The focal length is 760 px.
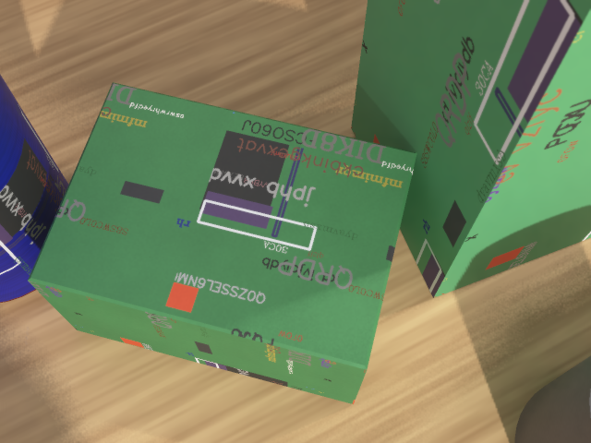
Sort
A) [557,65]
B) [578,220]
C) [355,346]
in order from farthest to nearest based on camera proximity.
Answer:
[578,220], [355,346], [557,65]

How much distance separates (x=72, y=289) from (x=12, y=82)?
0.388ft

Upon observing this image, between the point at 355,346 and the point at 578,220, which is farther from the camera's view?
the point at 578,220

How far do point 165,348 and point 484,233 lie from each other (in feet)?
0.330

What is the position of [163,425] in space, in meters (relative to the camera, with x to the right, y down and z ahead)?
(-0.040, 0.062, 0.232)

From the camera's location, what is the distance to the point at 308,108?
0.907ft

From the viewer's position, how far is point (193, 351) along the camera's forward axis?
0.736ft

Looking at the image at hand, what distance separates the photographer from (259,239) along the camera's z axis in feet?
0.663

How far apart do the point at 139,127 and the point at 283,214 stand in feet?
0.160

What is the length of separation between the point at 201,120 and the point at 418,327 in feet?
0.312

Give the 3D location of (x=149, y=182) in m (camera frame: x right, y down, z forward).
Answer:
(-0.040, -0.011, 0.209)

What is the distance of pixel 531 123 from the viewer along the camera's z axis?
0.146 metres

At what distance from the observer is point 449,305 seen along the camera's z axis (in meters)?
0.247

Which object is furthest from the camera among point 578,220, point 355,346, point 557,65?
point 578,220

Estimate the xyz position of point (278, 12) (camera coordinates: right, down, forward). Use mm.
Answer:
(-7, -81, 294)

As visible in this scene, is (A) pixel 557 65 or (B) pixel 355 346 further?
(B) pixel 355 346

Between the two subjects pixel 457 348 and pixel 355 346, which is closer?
pixel 355 346

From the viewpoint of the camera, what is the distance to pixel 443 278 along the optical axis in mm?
229

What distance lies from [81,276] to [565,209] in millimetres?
132

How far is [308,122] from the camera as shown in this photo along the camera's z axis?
0.274 meters

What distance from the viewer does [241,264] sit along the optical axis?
0.654ft

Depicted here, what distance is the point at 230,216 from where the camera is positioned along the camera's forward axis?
205mm

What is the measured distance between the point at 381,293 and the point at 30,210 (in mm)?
101
